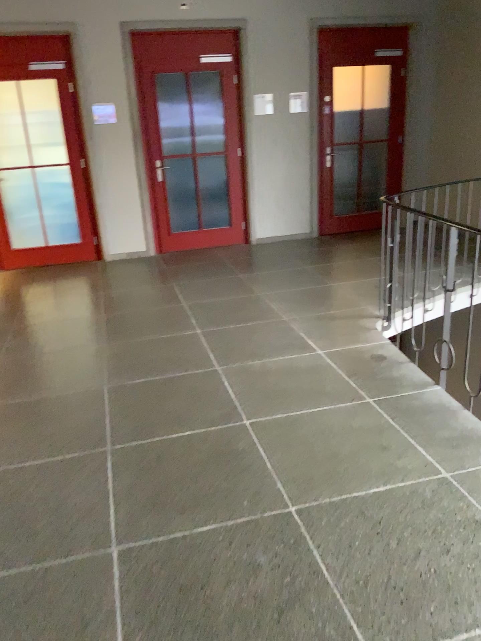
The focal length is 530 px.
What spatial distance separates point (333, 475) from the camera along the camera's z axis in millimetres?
2273

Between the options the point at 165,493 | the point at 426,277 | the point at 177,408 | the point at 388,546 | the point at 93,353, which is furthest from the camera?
the point at 426,277

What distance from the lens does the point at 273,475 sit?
7.54 feet

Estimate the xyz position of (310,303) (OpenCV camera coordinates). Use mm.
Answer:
(587, -86, 4398)

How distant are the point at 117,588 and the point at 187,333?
227 centimetres

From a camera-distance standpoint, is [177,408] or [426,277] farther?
[426,277]

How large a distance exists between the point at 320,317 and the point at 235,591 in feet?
8.42

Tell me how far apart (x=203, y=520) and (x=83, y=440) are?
868 millimetres

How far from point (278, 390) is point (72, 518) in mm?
1320

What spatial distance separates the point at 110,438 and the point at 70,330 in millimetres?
1673

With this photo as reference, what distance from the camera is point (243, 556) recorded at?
6.16 feet

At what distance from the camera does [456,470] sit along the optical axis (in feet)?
7.42

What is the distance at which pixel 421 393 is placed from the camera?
9.61ft

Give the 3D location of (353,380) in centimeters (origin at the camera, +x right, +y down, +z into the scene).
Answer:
(66, 39, 310)

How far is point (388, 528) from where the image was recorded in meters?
1.97

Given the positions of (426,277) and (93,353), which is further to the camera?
(426,277)

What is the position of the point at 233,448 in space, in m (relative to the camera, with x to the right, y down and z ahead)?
(-0.03, 0.63, 2.51)

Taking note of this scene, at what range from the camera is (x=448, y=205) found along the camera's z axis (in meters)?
4.12

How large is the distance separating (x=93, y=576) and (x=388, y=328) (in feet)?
8.03

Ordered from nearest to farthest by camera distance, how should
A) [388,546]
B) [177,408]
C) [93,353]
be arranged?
[388,546] → [177,408] → [93,353]

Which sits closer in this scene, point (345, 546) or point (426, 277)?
point (345, 546)

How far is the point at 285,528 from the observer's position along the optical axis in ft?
6.55

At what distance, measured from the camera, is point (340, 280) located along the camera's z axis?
496cm
